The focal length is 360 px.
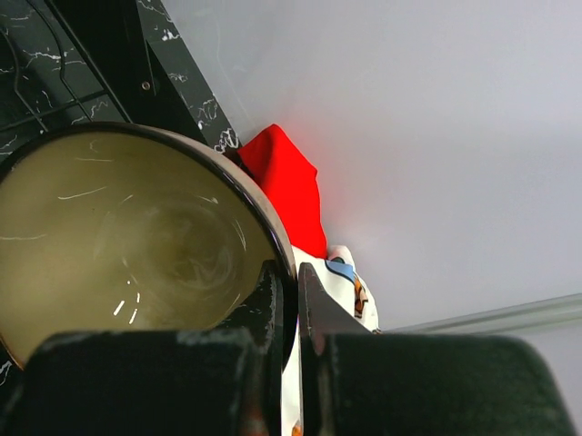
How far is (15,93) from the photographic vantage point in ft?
0.699

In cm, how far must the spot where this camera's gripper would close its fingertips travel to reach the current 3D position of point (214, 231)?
4.2

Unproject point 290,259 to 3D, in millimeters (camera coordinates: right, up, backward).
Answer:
(-1, -14, -129)

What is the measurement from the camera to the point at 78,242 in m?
0.160

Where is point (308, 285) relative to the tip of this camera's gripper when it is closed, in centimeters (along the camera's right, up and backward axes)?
(0.6, 0.0, 3.8)

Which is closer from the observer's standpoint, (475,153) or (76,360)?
(76,360)

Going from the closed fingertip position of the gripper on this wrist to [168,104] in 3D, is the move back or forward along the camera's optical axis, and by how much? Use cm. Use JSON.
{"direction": "forward", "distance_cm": 9.5}

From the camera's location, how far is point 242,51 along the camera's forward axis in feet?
1.364

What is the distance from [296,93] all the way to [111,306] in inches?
13.39

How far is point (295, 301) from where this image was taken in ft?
0.320

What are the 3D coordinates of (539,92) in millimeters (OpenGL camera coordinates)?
(267, 142, -384)

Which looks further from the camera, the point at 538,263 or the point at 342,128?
the point at 538,263

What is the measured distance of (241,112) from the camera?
0.456 m

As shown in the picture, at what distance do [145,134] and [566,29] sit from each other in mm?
429

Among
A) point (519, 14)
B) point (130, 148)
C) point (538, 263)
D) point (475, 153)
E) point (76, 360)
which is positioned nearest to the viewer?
point (76, 360)

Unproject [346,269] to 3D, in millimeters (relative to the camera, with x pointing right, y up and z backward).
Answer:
(54, -50, -373)

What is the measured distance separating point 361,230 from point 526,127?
237mm

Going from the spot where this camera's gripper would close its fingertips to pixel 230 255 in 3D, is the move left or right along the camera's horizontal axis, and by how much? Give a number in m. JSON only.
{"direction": "left", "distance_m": 0.028}

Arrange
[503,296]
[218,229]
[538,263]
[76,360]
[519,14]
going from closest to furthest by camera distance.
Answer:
[76,360] → [218,229] → [519,14] → [538,263] → [503,296]

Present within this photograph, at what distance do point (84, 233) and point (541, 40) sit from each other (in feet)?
1.455

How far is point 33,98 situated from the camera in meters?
0.222

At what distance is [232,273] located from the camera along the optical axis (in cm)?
16.6

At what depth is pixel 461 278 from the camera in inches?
21.06

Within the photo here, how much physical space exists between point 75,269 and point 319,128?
1.138 ft

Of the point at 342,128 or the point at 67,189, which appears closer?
the point at 67,189

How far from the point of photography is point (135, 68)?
233 millimetres

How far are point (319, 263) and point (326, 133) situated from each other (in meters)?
0.175
